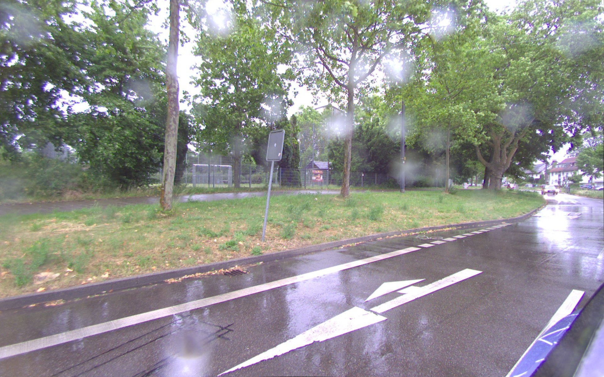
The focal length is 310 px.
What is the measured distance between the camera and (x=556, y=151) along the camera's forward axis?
34998 mm

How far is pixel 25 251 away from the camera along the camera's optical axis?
16.5 feet

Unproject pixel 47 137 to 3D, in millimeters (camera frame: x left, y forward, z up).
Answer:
(10324, 12845, 1883)

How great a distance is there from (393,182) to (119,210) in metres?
28.1

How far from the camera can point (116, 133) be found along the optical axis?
533 inches

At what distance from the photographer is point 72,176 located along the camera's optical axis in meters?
12.8

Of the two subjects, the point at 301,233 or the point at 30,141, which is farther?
the point at 30,141

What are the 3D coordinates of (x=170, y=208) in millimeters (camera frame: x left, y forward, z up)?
(3386, 8287, -603)

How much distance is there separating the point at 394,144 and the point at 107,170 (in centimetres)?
2432

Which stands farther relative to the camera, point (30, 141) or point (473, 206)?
point (473, 206)

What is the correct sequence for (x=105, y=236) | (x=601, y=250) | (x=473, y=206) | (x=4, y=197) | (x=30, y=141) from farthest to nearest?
1. (x=473, y=206)
2. (x=30, y=141)
3. (x=4, y=197)
4. (x=601, y=250)
5. (x=105, y=236)

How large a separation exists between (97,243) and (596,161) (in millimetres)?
54547

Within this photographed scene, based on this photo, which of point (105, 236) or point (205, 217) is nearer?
point (105, 236)

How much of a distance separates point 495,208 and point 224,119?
48.5 feet

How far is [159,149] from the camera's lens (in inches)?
647

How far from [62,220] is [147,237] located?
2.29 metres

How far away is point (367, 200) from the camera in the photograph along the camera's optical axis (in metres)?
14.8

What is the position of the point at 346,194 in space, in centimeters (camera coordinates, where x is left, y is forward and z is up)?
(-227, 1461, -45)

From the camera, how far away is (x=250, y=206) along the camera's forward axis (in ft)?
35.8

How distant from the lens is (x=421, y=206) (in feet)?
47.0

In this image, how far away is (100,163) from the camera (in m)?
13.5

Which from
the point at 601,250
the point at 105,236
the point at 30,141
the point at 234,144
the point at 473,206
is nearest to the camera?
the point at 105,236

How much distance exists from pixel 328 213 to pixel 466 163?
47720 mm
